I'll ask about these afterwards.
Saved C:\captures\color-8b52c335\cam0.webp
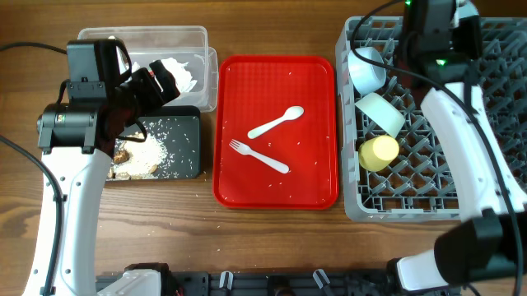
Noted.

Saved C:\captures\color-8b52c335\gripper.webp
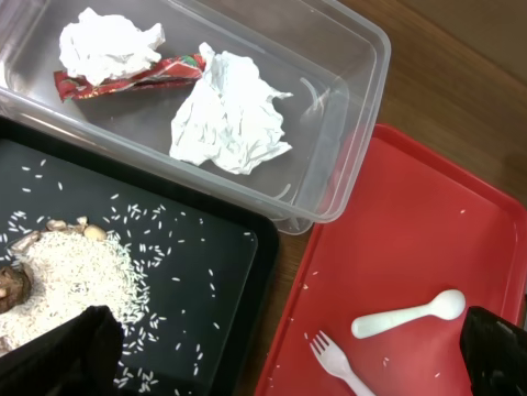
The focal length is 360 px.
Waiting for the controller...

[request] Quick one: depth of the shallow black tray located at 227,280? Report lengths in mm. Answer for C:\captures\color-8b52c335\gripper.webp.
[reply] 345 millimetres
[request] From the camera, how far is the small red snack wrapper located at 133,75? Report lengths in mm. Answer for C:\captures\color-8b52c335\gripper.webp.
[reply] 318 millimetres
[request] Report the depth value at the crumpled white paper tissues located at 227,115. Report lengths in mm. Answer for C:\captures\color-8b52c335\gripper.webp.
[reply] 348 millimetres
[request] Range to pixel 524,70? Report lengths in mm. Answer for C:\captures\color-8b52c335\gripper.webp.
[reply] 483 millimetres
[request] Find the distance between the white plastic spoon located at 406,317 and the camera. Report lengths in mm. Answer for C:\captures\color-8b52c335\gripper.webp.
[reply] 380 millimetres
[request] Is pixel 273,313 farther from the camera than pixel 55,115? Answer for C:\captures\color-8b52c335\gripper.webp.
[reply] Yes
